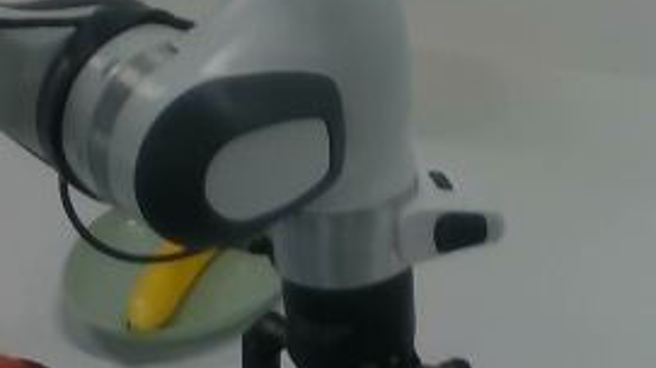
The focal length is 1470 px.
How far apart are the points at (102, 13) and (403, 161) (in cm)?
17.4
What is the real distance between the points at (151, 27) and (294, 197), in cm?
11.4
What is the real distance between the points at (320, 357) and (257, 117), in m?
0.185
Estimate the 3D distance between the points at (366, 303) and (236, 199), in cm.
13.5
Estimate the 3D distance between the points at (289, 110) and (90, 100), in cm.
9.8
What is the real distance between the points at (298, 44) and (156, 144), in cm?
8.7
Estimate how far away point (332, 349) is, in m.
0.807
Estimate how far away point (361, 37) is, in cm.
72.7
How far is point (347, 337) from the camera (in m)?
0.803
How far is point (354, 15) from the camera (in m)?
0.722
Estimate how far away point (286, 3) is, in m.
0.710
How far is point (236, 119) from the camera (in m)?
0.681
